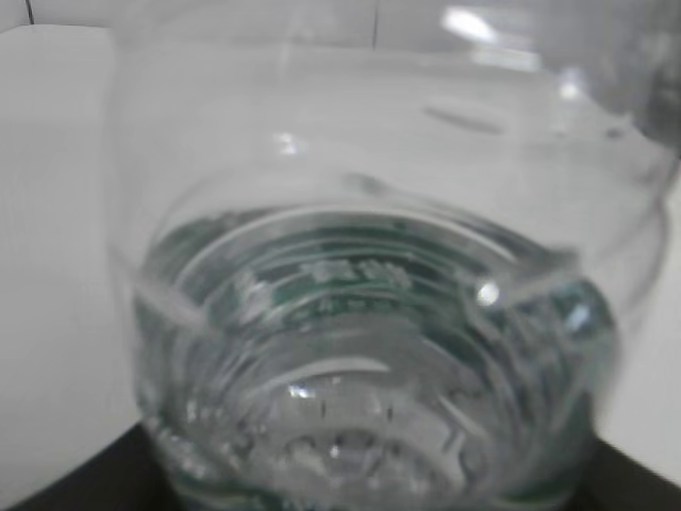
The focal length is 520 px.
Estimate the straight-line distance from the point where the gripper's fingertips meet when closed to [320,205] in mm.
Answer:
176

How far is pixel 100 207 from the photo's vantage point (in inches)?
10.10

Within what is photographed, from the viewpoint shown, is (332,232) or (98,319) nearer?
(98,319)

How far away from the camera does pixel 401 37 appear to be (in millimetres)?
625

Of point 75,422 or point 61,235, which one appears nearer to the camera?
point 75,422

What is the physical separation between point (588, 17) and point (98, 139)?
553 mm

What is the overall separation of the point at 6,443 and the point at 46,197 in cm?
14.7

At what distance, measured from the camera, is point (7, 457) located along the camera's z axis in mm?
142

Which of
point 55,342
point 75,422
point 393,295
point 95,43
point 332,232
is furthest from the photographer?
point 95,43

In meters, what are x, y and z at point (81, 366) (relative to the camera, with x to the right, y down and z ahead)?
(-0.084, 0.042, 0.171)

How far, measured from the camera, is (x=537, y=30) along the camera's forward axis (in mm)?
615

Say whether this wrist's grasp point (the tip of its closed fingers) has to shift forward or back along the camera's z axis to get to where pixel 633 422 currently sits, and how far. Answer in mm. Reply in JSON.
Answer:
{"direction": "forward", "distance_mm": 54}

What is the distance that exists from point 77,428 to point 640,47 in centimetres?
65.1

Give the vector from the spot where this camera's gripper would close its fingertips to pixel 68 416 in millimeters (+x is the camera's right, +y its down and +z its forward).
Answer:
(-82, 17, 35)

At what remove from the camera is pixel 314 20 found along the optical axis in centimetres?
61.6

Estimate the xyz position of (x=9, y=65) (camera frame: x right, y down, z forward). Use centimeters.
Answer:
(-27.4, -14.3, 43.7)

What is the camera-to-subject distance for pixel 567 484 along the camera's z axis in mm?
72

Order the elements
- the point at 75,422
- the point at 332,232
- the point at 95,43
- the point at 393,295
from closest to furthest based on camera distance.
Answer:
the point at 75,422, the point at 393,295, the point at 332,232, the point at 95,43

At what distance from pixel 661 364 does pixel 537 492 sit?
0.147 meters

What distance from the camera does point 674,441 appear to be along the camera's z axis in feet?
0.554

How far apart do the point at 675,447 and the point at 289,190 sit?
0.689 ft

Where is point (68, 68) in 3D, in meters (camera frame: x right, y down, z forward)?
(-0.226, -0.141, 0.440)

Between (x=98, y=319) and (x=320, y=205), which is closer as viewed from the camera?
(x=98, y=319)

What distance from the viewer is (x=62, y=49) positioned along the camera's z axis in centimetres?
49.1

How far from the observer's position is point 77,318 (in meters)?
0.190

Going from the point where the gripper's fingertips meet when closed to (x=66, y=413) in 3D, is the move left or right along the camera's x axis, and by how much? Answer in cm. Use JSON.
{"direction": "left", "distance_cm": 8.4}

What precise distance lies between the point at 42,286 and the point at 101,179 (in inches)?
3.69
